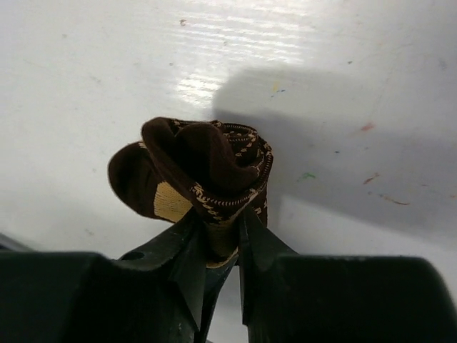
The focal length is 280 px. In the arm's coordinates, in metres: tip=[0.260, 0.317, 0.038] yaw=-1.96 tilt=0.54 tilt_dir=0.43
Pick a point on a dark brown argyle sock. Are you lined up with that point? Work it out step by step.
Dark brown argyle sock: pixel (211, 167)
Where the gripper would land: (244, 179)
Error right in the picture: about 0.004 m
Error up in the picture: about 0.031 m
Picture right, in the arm's axes = (cos(yaw), sin(yaw)) = (cos(-1.96), sin(-1.96)) = (-0.379, -0.925)
Picture up, in the arm's axes = (-sin(yaw), cos(yaw)) = (0.925, -0.379)
Move = error right * picture right + error up * picture up = 0.004 * (-0.379, -0.925) + 0.031 * (0.925, -0.379) = (0.027, -0.015) m
Goal = tip + move = (0.260, 0.317) + (0.027, -0.015) = (0.287, 0.302) m
Distance to move = sqrt(0.027^2 + (-0.015)^2) = 0.031 m
Lined up (within 0.02 m)? 0.031 >= 0.02, so no
